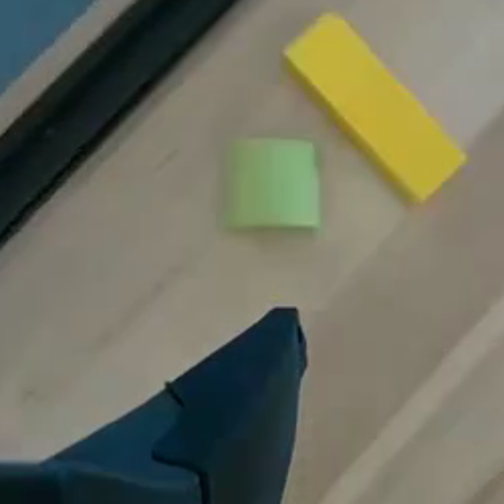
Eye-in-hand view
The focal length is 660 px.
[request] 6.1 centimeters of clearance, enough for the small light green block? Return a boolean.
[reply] true
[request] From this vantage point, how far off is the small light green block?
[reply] about 23.1 centimeters
